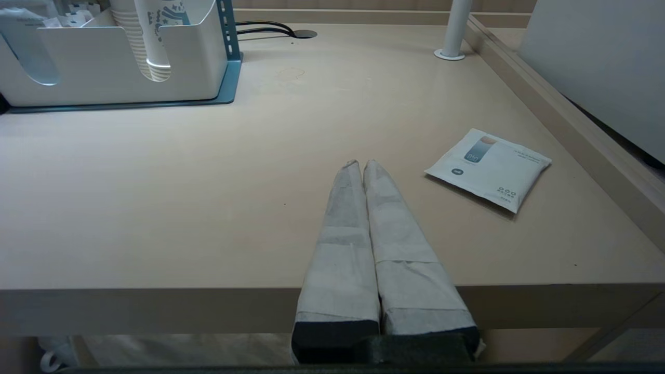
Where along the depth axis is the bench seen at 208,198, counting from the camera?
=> 0.347 metres
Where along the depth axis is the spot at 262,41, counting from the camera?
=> 0.682 metres
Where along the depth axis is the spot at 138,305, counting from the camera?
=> 0.288 metres
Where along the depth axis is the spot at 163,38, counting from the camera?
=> 0.424 metres
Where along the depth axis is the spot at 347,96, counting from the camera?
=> 0.512 metres
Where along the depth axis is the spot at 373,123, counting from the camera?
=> 0.456 metres
